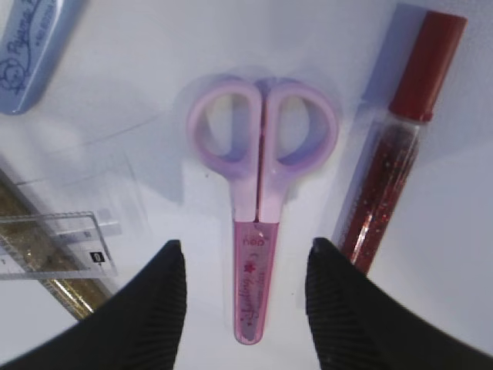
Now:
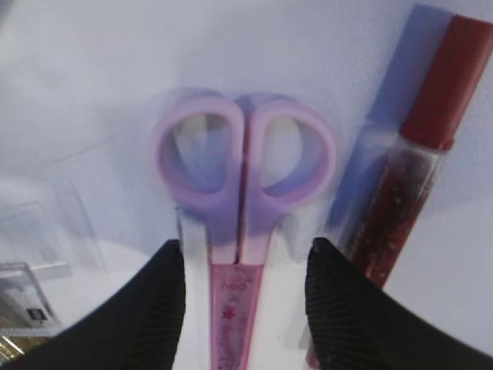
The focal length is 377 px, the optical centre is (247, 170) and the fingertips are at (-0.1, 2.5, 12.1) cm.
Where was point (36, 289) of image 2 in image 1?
[99, 235]
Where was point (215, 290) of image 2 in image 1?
[238, 246]
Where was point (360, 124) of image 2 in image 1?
[357, 103]
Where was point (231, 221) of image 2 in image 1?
[251, 185]
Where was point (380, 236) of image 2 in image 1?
[375, 197]
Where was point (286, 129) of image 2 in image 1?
[296, 107]
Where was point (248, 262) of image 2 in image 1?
[265, 221]
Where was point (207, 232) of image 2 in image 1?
[231, 195]
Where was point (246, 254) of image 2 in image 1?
[264, 214]
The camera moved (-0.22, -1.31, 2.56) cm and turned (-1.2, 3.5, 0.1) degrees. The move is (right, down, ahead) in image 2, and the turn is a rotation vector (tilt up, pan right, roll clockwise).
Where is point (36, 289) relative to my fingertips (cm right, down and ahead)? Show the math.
Same point in image 1: (99, 235)
Lens distortion: small
With the camera's turn undone = (99, 235) rotated by (1.2, -3.5, -0.1) degrees = (72, 229)
Disparity in y = 229 - 289 = -60 px
Pixels from centre = 229 - 170 = 59 px
Depth = (focal length * move down - pixels from centre * move ahead) / disparity = (377 * (-1.31) - 59 * 2.56) / (-60) = (-493.87 - 151.04) / (-60) = -644.91 / (-60) = 10.7 cm
Right of the camera = (x - centre x) * depth / focal length = (36 - 247) * 10.7 / 377 = -6.0 cm
Down from the camera = (y - centre y) * depth / focal length = (289 - 170) * 10.7 / 377 = 3.4 cm
Offset = (right, down, depth) - fingertips = (-6.0, 3.4, 10.7) - (-0.1, 2.5, 12.1) = (-5.9, 0.9, -1.4) cm
Between the fingers? no
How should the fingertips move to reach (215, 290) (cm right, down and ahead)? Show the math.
Same point in image 1: (238, 246)
Lens distortion: small
With the camera's turn undone = (238, 246) rotated by (1.2, -3.5, -0.1) degrees = (215, 238)
Disparity in y = 238 - 290 = -52 px
Pixels from centre = 238 - 170 = 68 px
Depth = (focal length * move down - pixels from centre * move ahead) / disparity = (377 * (-1.31) - 68 * 2.56) / (-52) = (-493.87 - 174.08) / (-52) = -667.95 / (-52) = 12.8 cm
Right of the camera = (x - centre x) * depth / focal length = (215 - 247) * 12.8 / 377 = -1.1 cm
Down from the camera = (y - centre y) * depth / focal length = (290 - 170) * 12.8 / 377 = 4.1 cm
Offset = (right, down, depth) - fingertips = (-1.1, 4.1, 12.8) - (-0.1, 2.5, 12.1) = (-1.0, 1.6, 0.7) cm
Between the fingers? maybe
